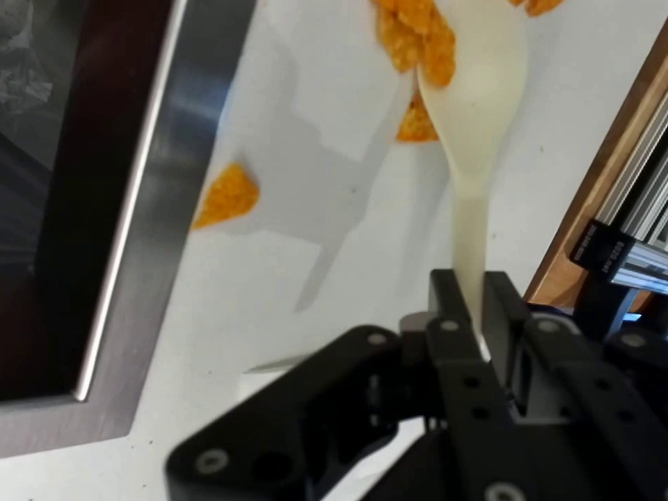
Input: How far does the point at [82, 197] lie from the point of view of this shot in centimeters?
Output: 15.9
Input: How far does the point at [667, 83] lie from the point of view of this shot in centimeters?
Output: 34.9
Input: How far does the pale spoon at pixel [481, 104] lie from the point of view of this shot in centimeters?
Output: 17.1
